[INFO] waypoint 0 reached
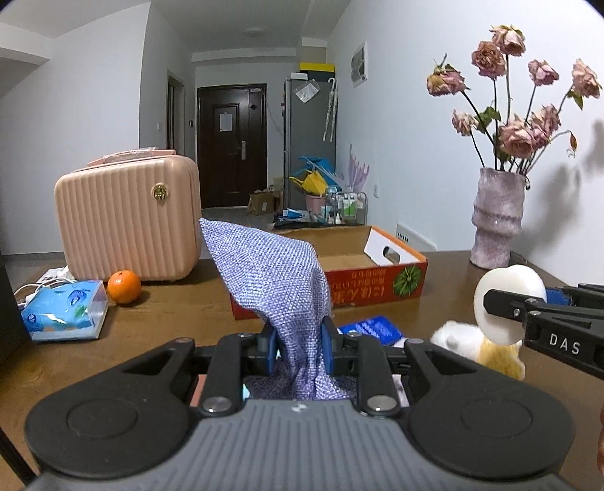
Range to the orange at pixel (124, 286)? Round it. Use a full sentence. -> From where the picture was taken, the orange at pixel (124, 286) is about 0.41 metres away.
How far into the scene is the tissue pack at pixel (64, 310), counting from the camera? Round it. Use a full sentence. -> The tissue pack at pixel (64, 310) sits 0.30 metres from the camera.
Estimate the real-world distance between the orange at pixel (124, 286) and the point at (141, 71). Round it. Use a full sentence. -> distance from the orange at pixel (124, 286) to the point at (141, 71) is roughly 2.67 metres
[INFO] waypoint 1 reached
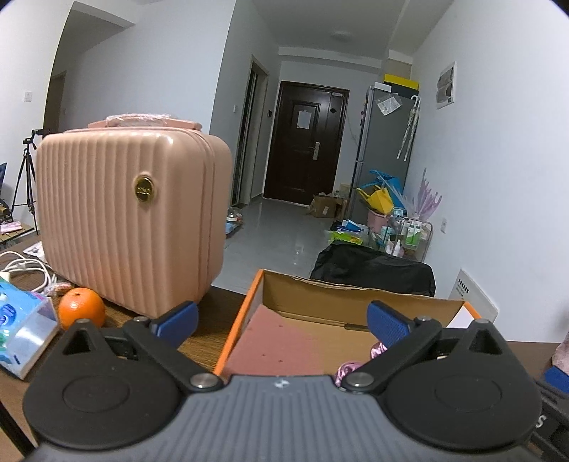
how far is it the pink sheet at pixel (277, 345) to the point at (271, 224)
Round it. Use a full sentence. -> The straight-line distance between the pink sheet at pixel (277, 345) and the point at (271, 224) is 3.11 metres.
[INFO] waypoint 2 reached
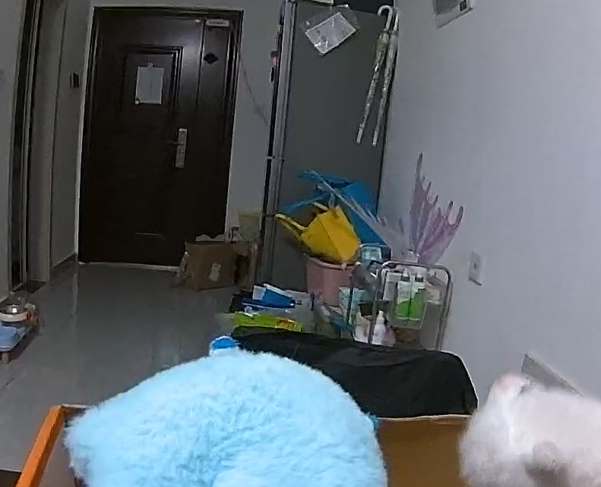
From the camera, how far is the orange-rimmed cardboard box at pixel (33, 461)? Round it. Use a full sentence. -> Relative to the camera, the orange-rimmed cardboard box at pixel (33, 461) sits at a depth of 0.22 metres.
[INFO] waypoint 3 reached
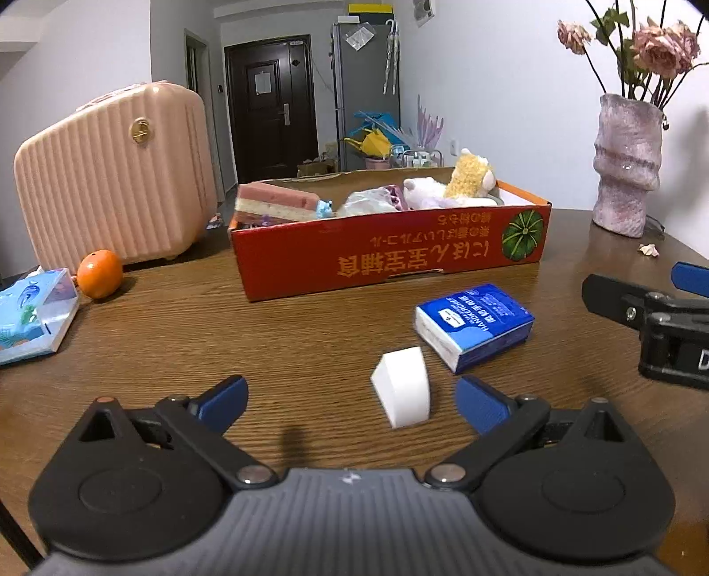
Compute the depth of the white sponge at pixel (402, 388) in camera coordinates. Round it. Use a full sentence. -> The distance between the lens and the white sponge at pixel (402, 388) is 0.17 metres.
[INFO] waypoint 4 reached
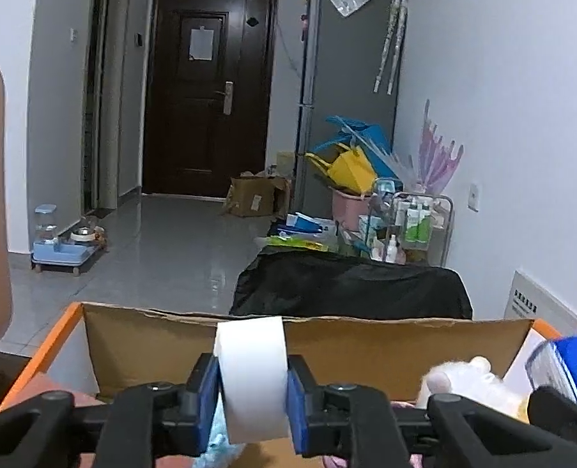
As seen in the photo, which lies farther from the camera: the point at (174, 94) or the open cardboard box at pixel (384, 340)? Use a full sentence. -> Between the point at (174, 94) and the open cardboard box at pixel (384, 340), the one lying at greater depth is the point at (174, 94).
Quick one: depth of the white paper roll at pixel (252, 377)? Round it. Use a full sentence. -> Looking through the camera, the white paper roll at pixel (252, 377) is about 0.14 metres away.
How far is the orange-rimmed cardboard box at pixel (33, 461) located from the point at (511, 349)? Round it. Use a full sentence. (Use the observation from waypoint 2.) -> Measured point to point, the orange-rimmed cardboard box at pixel (33, 461) and the point at (511, 349) are 1.36 metres apart.
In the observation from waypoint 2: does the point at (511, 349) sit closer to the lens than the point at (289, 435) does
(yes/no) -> No.
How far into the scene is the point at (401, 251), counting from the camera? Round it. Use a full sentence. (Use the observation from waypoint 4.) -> The distance from the camera to the point at (401, 251) is 1.79 metres.
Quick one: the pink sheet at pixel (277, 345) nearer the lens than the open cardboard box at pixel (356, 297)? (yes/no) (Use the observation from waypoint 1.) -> Yes.
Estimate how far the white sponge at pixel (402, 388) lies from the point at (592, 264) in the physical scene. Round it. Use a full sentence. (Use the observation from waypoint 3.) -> The segment joining the point at (592, 264) and the white sponge at pixel (402, 388) has a length of 0.33 metres.
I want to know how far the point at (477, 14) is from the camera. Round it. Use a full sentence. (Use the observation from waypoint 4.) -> Looking through the camera, the point at (477, 14) is about 1.56 metres away.
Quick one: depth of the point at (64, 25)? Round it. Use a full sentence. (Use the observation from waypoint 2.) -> The distance between the lens and the point at (64, 25) is 3.52 metres.
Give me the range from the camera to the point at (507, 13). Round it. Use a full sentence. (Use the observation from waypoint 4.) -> Along the camera's viewing axis, the point at (507, 13) is 1.32 metres out.
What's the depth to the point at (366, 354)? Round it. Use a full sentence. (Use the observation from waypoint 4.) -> The point at (366, 354) appears at a camera distance of 0.31 metres.
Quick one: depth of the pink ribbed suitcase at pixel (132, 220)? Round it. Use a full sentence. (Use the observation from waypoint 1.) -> The camera sees the pink ribbed suitcase at pixel (132, 220) at a depth of 0.25 metres.
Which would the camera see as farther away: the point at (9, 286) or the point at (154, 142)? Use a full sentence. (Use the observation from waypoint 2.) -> Of the point at (9, 286) and the point at (154, 142), the one with the larger depth is the point at (154, 142).
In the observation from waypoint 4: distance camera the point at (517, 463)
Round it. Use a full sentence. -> The distance between the lens and the point at (517, 463) is 0.06 metres.
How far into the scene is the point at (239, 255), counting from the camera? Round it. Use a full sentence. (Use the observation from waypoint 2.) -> Measured from the camera, the point at (239, 255) is 3.99 metres away.
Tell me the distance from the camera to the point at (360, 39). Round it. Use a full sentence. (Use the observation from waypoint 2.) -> Along the camera's viewing axis, the point at (360, 39) is 2.72 metres out.
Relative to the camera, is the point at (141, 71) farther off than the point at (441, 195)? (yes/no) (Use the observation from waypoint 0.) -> Yes.
